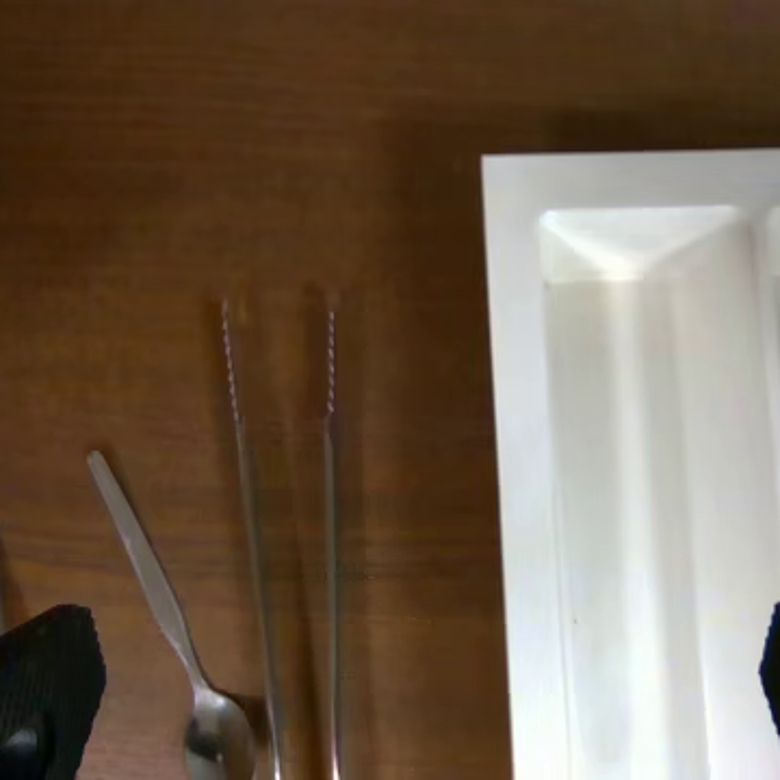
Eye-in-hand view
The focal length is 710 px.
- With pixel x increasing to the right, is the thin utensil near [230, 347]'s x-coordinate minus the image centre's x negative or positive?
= negative
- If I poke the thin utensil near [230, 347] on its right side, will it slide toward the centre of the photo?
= no
